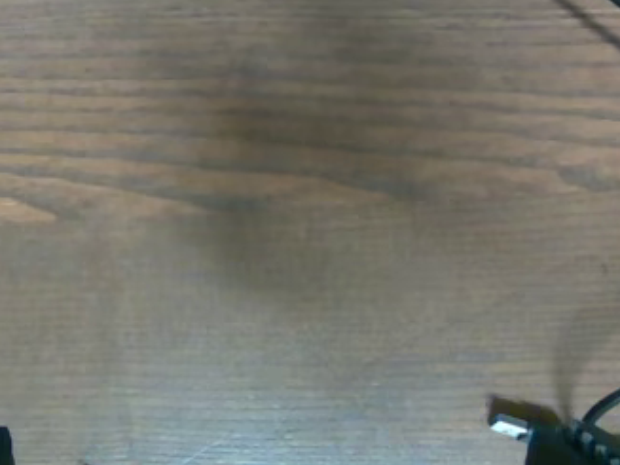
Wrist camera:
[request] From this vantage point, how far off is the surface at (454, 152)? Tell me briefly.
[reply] The distance between the lens and the surface at (454, 152) is 30.0 cm.
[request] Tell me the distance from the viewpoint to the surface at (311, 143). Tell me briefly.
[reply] The range from the camera to the surface at (311, 143) is 30.1 cm.
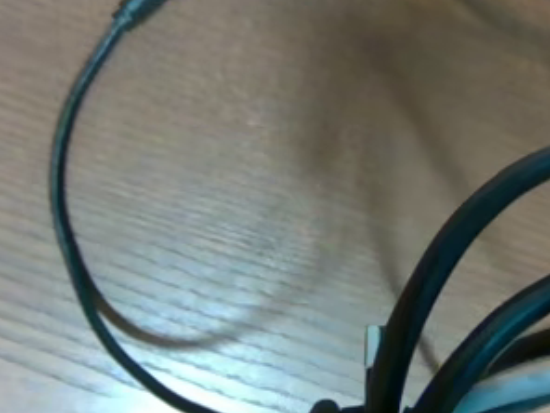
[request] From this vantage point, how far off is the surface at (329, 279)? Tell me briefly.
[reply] The distance between the lens and the surface at (329, 279) is 24.0 cm.
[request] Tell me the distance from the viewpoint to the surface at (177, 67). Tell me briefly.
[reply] The range from the camera to the surface at (177, 67) is 24.1 cm.
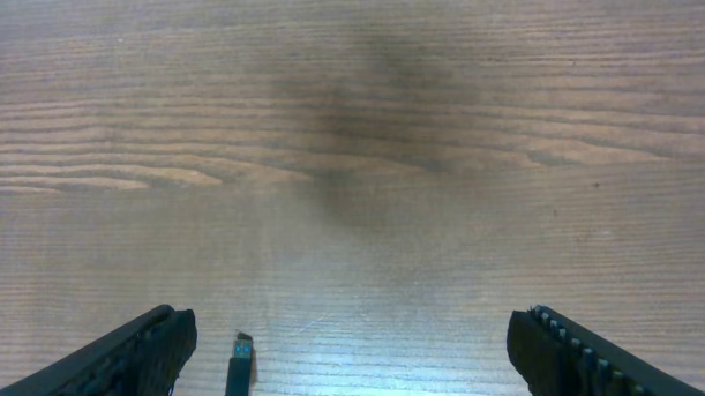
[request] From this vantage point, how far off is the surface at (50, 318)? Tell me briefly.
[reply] The distance between the lens and the surface at (50, 318) is 28.9 cm.
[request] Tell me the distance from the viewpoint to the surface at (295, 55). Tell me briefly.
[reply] The range from the camera to the surface at (295, 55) is 31.7 cm.
